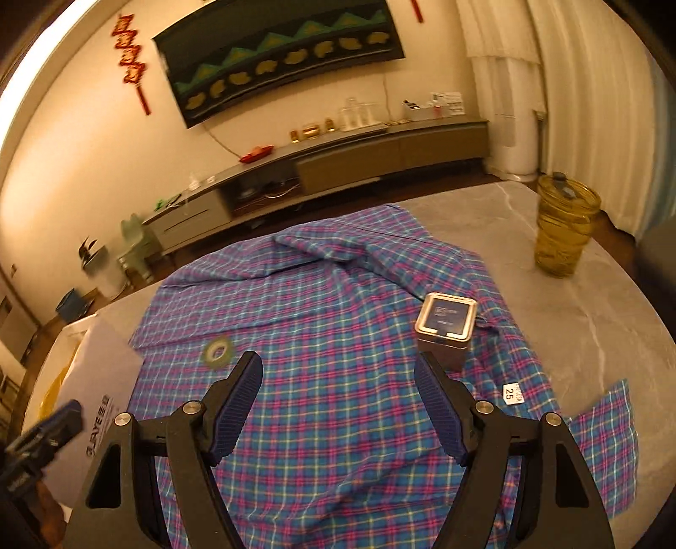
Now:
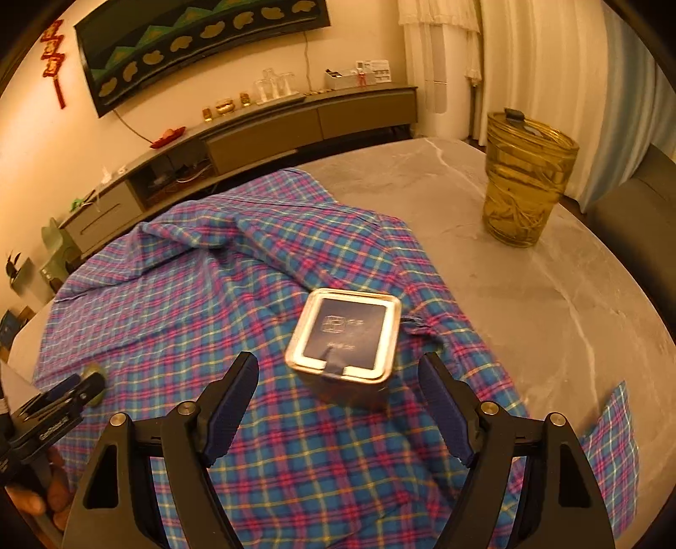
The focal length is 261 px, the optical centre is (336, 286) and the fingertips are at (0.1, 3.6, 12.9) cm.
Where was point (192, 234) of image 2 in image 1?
[325, 249]
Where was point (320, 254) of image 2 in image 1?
[424, 274]
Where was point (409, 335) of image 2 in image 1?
[479, 328]
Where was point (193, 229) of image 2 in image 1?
[325, 245]
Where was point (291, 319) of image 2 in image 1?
[404, 314]
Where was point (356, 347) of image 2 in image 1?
[453, 324]
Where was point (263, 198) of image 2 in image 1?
[373, 227]
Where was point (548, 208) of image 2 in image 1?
[579, 250]
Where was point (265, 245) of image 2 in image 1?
[387, 264]
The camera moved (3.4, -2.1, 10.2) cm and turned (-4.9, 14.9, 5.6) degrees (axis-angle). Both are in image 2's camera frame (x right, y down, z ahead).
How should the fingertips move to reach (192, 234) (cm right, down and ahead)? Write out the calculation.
In image 1: (325, 249)
Lens distortion: too large to triangulate
Depth by eye ≈ 23.2 cm
Right of the camera ≈ -14.7 cm
Down from the camera ≈ -5.3 cm
From the fingertips = (right, down, depth) - fingertips = (-14.7, -5.3, 23.2) - (0.1, 3.6, 12.9) = (-14.8, -8.9, 10.3) cm
Between the fingers? no
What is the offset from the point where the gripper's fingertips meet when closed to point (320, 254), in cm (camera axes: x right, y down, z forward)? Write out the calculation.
In image 1: (424, 274)
Lens distortion: too large to triangulate
Depth by eye ≈ 20.5 cm
Right of the camera = (x - centre x) × depth / focal length = (320 - 336) × 20.5 / 261 = -1.3 cm
Down from the camera = (y - centre y) × depth / focal length = (254 - 286) × 20.5 / 261 = -2.5 cm
From the fingertips = (right, down, depth) - fingertips = (-1.3, -2.5, 20.5) - (0.1, 3.6, 12.9) = (-1.4, -6.1, 7.6) cm
Between the fingers? no
